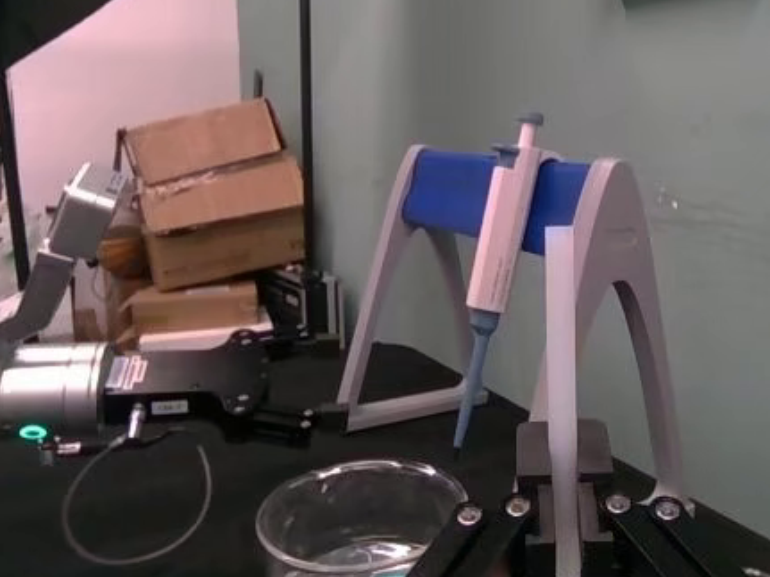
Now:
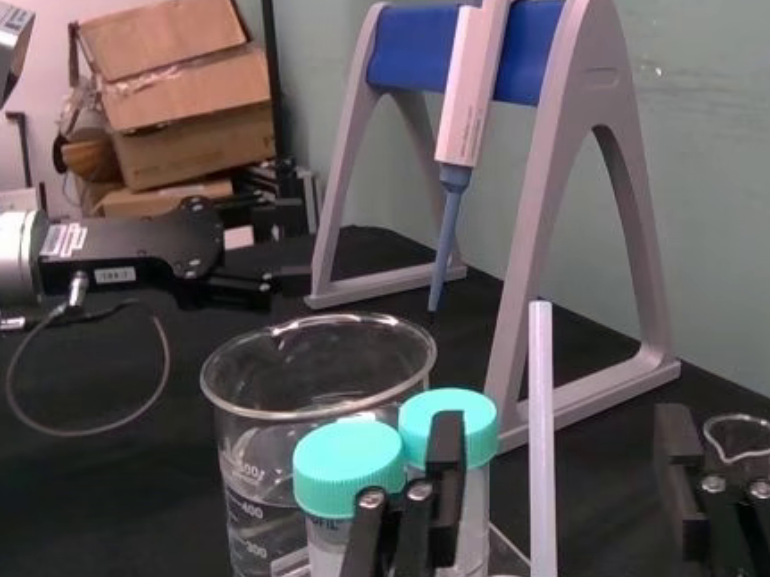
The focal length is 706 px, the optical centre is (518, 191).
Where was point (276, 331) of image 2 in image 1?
[320, 475]
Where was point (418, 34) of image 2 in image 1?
[453, 179]
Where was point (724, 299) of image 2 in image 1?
[739, 430]
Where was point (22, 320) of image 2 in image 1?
[78, 445]
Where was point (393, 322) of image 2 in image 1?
[431, 472]
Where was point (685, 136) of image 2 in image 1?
[700, 268]
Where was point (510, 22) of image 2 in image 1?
[538, 181]
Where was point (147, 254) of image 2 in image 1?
[200, 388]
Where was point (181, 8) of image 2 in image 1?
[222, 117]
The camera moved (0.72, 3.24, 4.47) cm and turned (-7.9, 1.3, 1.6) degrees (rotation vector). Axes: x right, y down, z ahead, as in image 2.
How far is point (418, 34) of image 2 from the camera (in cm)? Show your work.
Same point in image 1: (453, 179)
Lens distortion: small
Without the rotation = (453, 179) rotated by (7.9, -1.3, -1.6) degrees = (434, 83)
Parallax in y = 83 - 34 = 49 px
Pixels from centre = 83 - 191 = -108 px
Depth = (focal length * move down - pixels from centre * move ahead) / parallax = (706 * 3.24 - (-108) * 4.47) / 49 = (2287.44 - (-482.76)) / 49 = 2770.2 / 49 = 56.5 cm
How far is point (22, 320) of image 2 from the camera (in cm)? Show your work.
Same point in image 1: (78, 445)
Lens distortion: small
Without the rotation = (78, 445) rotated by (7.9, -1.3, -1.6) degrees = (79, 354)
Parallax in x = 79 - 22 = 57 px
Pixels from centre = 79 - 518 = -439 px
Depth = (focal length * move right - pixels from centre * move ahead) / parallax = (706 * 0.72 - (-439) * 4.47) / 57 = (508.32 - (-1962.33)) / 57 = 2470.65 / 57 = 43.3 cm
